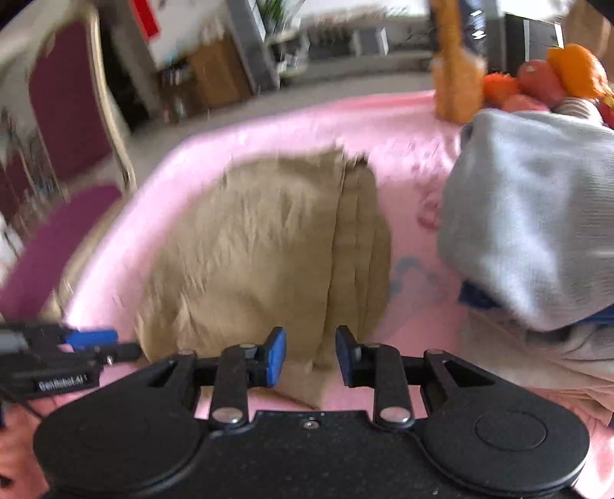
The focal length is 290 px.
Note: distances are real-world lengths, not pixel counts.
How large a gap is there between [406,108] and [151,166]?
72.07 inches

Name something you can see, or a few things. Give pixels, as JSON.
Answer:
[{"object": "grey garment", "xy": [537, 215]}]

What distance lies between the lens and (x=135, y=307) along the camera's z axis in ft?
0.845

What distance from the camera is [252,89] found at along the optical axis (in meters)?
1.965

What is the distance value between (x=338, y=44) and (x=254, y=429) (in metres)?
2.336

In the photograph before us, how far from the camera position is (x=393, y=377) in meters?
0.072

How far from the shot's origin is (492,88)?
1.020 ft

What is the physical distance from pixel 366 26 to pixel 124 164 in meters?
1.970

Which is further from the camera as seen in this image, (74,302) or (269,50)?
(269,50)

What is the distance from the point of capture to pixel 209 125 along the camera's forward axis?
184.8 centimetres

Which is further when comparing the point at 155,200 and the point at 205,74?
the point at 205,74

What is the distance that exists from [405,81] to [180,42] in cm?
192.4

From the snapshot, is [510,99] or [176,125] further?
[176,125]

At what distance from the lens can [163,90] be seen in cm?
186.5

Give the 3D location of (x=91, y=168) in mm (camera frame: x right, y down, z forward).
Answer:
(-523, -230, 496)

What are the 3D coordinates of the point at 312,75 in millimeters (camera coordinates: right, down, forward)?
(-8, -1495, 1884)

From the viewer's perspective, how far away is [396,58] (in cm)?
169.3

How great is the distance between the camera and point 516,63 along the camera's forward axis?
1.272 metres
